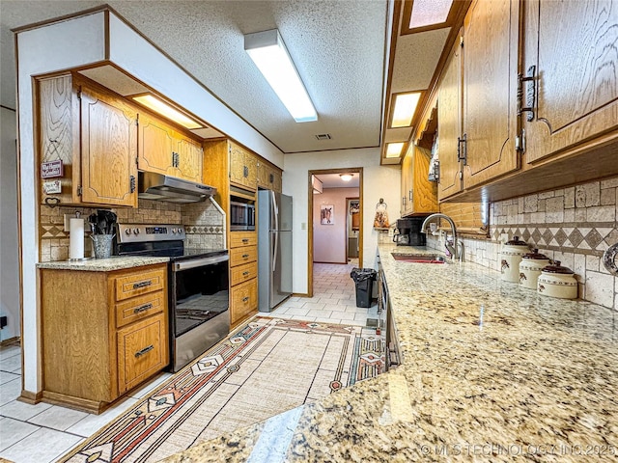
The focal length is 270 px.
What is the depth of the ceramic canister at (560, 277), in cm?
100.6
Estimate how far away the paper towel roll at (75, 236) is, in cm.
182.7
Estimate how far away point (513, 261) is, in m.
1.31
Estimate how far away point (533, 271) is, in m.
1.16
